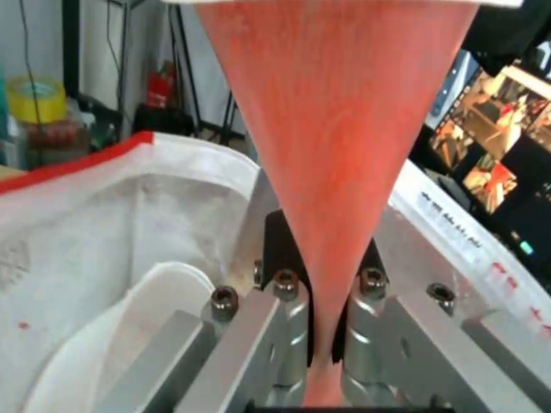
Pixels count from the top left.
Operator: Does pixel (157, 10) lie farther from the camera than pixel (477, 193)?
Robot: Yes
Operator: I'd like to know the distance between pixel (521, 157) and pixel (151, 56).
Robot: Approximately 7.0 ft.
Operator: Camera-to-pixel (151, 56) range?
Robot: The camera is 6.9 ft from pixel (151, 56).
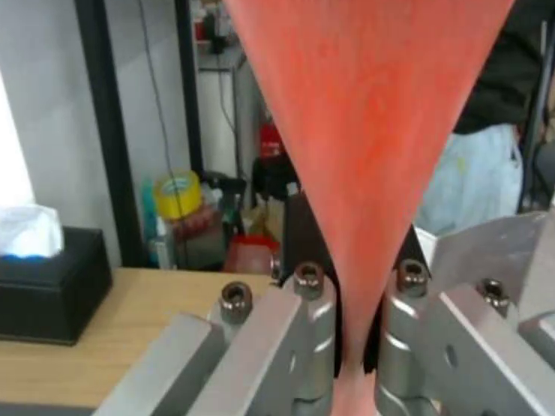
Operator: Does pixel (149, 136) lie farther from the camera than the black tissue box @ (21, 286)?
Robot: Yes
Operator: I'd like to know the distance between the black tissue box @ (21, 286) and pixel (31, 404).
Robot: Approximately 0.4 ft.
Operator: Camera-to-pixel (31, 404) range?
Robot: The camera is 1.8 ft from pixel (31, 404).
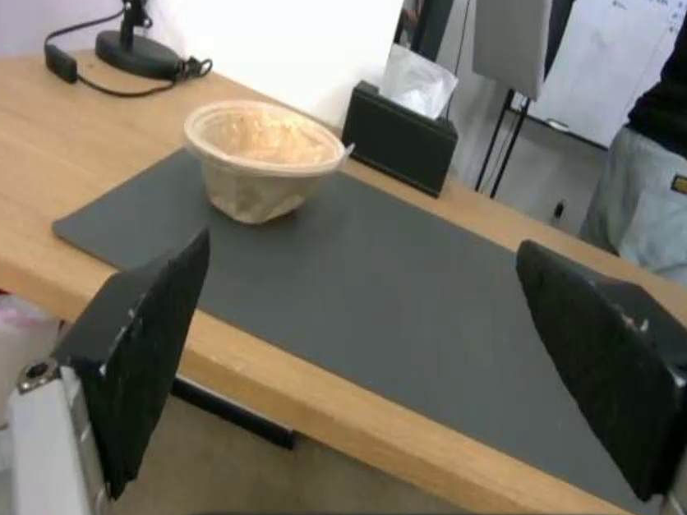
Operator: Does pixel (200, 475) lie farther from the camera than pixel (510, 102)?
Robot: No
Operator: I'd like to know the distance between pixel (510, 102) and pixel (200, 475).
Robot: Approximately 7.8 ft.
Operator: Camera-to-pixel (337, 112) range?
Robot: The camera is 2.9 ft from pixel (337, 112).
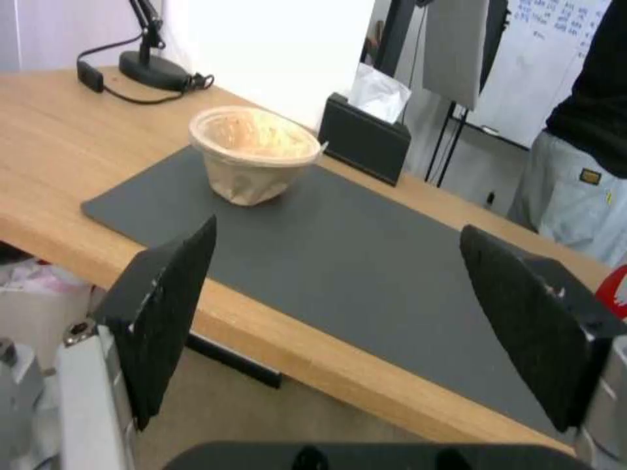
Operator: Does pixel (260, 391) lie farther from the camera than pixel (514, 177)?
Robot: No
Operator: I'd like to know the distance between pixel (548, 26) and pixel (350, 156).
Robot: Approximately 8.1 ft.
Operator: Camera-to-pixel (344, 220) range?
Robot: The camera is 1.6 ft from pixel (344, 220).
